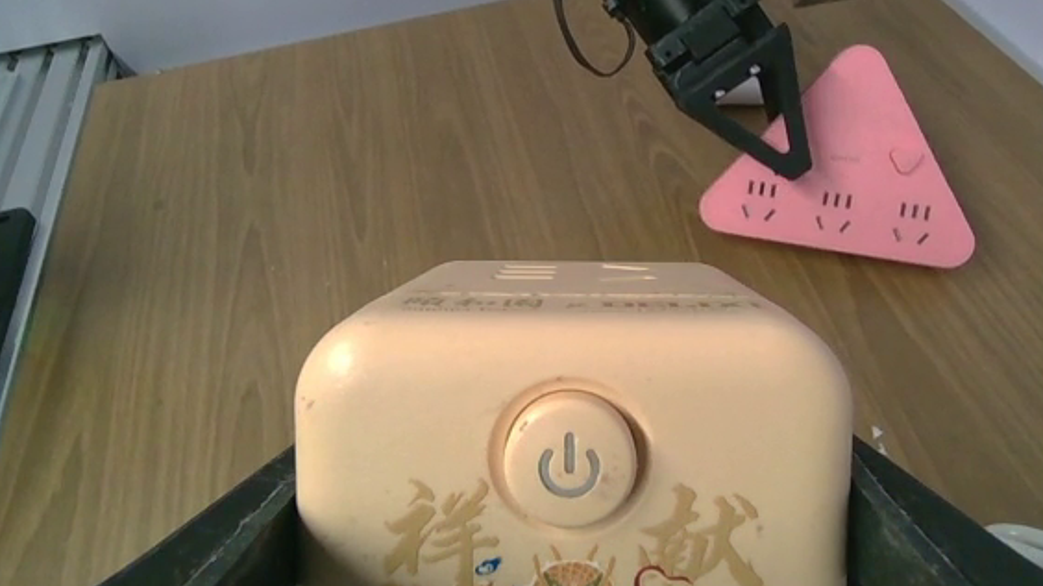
1. Would you need to add to the pink triangular socket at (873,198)'s x-coordinate to reach the centre's x?
no
2. Should the camera swing right or left to bring the pink triangular socket toward the centre of the view?
right
3. Stretching a string straight from the camera to each, which of the pink triangular socket or the button at (570,461) needs less string?
the button
